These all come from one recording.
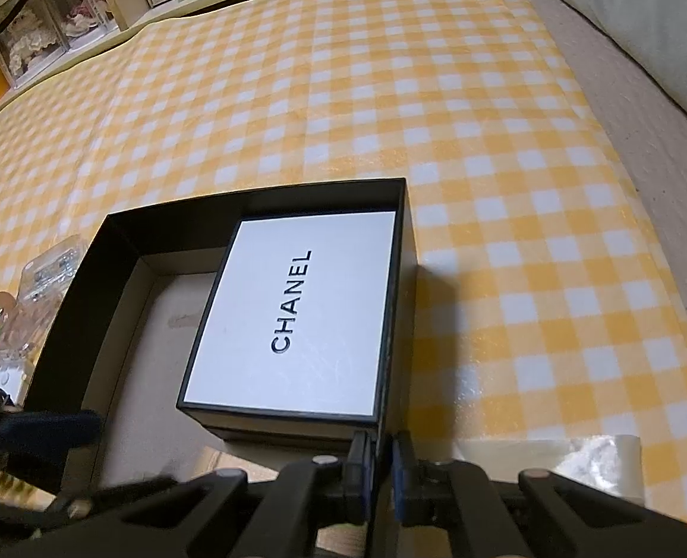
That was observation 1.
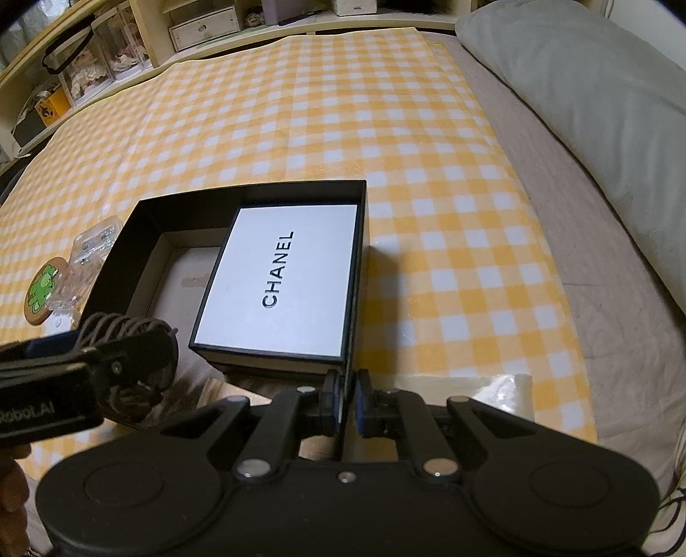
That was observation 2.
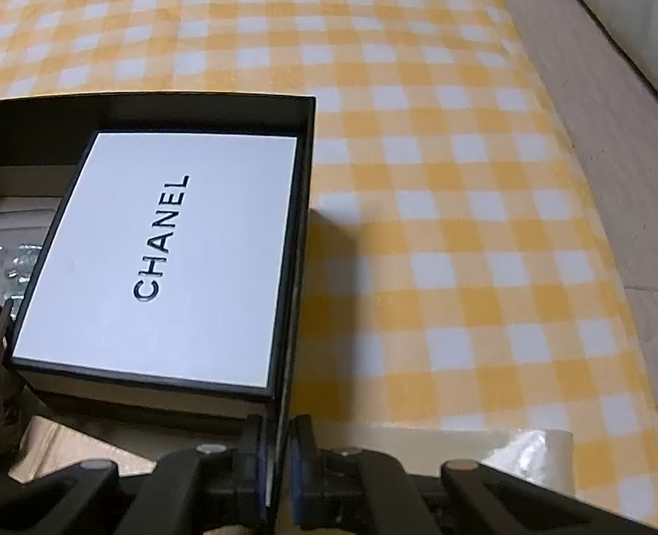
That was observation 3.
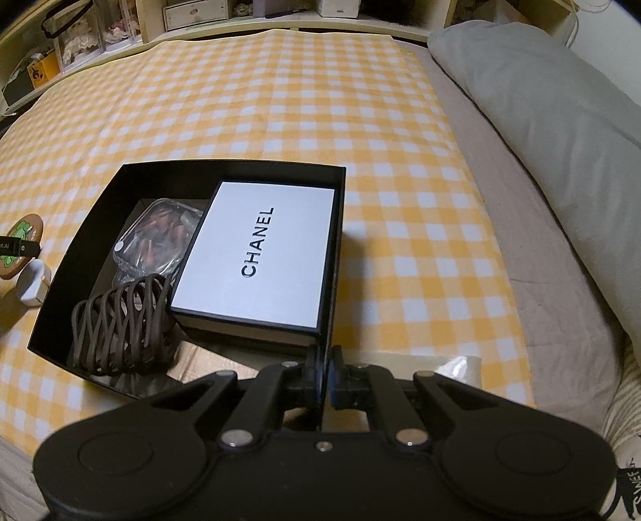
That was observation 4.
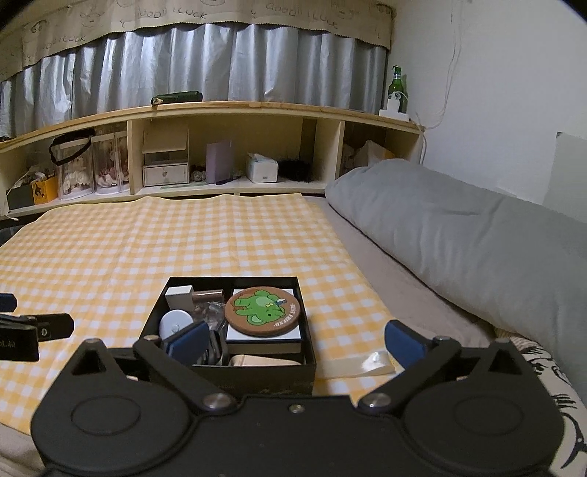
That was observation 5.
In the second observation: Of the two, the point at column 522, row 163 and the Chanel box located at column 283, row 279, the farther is the point at column 522, row 163.
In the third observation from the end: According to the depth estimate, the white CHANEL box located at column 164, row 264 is 6.9 in from the camera.
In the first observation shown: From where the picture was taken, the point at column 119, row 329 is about 10.5 in away.
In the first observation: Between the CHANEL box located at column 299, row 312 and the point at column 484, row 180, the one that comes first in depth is the CHANEL box located at column 299, row 312.
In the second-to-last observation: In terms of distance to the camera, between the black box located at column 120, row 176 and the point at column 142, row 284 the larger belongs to the black box located at column 120, row 176.
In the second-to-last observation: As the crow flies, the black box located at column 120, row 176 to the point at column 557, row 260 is 17.6 in.
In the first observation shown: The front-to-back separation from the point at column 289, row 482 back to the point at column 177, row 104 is 14.4 in.
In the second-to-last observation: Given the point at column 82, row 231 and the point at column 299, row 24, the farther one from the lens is the point at column 299, row 24.
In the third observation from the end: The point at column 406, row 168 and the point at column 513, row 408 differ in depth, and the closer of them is the point at column 513, row 408.
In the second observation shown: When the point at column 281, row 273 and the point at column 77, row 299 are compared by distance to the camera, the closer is the point at column 281, row 273.
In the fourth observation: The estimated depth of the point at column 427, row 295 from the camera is 9.0 in.
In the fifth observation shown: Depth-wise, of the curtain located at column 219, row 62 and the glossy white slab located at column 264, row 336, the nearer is the glossy white slab.
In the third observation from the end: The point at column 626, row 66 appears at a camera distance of 14.1 in.
